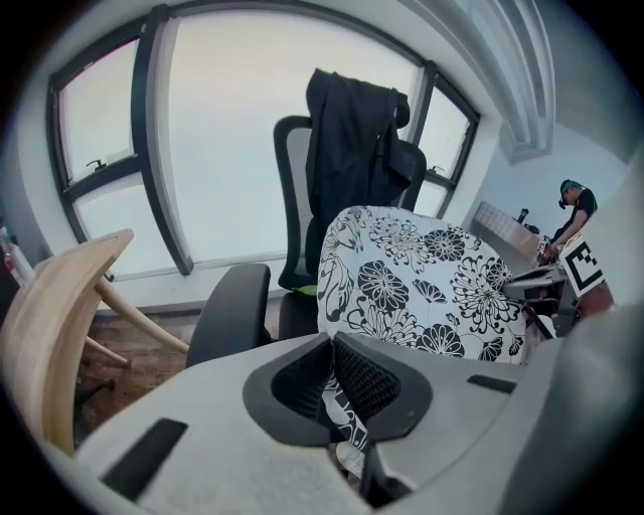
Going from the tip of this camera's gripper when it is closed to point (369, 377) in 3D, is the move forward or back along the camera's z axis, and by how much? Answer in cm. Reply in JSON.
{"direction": "back", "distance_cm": 4.5}

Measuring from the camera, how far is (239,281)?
212 mm

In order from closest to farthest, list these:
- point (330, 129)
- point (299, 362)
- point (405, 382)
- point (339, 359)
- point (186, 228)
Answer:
1. point (405, 382)
2. point (299, 362)
3. point (339, 359)
4. point (330, 129)
5. point (186, 228)

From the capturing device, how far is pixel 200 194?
2.189 ft

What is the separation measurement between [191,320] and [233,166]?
92.1 centimetres

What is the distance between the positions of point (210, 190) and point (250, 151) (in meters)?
0.303

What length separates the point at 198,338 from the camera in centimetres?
13.2

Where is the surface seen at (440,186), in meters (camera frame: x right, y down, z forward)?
(1.146, -0.706, 1.239)

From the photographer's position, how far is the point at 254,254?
40.91 inches

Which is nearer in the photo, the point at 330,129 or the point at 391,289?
the point at 391,289

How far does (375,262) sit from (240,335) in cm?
17.7

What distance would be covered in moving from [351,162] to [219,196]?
0.758m

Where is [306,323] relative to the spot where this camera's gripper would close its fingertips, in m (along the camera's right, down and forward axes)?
(-0.065, 0.142, 0.312)

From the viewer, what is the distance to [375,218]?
0.221 metres

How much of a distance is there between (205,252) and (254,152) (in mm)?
726

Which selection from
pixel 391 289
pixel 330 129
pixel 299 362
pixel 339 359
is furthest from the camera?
pixel 330 129

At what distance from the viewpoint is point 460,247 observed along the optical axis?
0.746ft

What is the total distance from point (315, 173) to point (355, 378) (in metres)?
0.402

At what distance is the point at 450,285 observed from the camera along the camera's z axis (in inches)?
7.55

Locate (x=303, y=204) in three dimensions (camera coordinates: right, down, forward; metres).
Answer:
(-0.061, -0.140, 0.393)

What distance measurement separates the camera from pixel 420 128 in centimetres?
75.5

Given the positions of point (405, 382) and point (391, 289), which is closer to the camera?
point (405, 382)

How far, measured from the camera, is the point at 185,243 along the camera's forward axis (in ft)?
2.547

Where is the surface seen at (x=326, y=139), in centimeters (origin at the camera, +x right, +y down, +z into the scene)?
(0.1, -29.6, 32.7)

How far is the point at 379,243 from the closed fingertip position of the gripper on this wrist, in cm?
12.5

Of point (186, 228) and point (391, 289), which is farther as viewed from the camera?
point (186, 228)

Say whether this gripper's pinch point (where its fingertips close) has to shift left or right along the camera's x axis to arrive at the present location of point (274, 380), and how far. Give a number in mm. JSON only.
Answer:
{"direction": "left", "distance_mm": 30}
